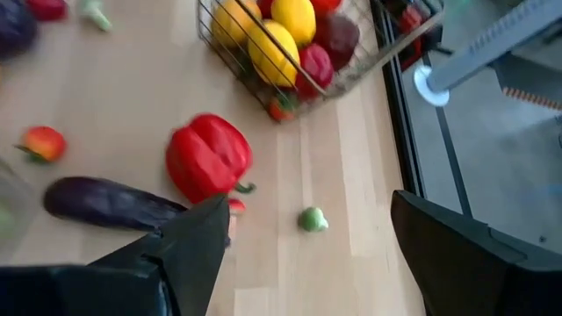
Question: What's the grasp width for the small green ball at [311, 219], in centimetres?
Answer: 3.3 centimetres.

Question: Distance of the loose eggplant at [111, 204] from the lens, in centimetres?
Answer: 24.1 centimetres.

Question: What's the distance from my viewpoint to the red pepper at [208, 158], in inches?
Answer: 10.0 inches.

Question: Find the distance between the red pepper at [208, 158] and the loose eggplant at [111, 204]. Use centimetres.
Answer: 9.0 centimetres.

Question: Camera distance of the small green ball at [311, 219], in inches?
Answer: 12.6 inches.

